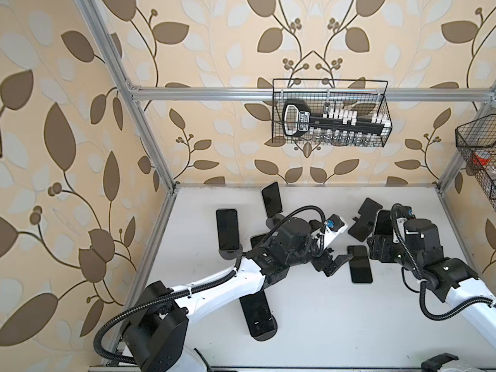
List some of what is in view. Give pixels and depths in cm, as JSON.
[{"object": "grey round stand front", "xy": [266, 336], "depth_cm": 78.7}, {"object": "black phone", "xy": [228, 234], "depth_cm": 94.8}]
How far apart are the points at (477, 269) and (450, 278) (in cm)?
61.8
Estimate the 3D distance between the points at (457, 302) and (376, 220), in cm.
30.3
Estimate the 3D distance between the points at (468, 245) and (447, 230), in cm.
10.3
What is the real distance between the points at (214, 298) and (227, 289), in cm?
3.0
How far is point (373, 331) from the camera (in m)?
0.841
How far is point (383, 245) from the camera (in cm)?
71.1
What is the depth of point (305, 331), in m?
0.848
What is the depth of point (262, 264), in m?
0.593
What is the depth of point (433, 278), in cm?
55.9
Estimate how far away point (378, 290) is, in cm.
94.9
